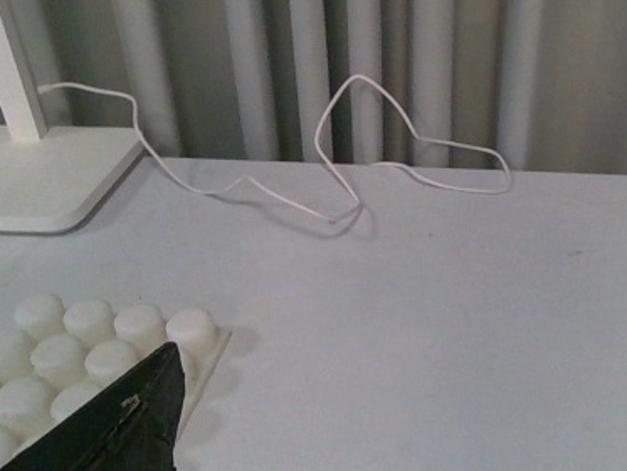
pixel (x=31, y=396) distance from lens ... 14 inches.
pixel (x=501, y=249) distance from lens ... 18 inches.
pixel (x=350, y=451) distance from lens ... 13 inches.
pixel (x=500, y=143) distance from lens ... 23 inches.
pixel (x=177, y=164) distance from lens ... 24 inches.
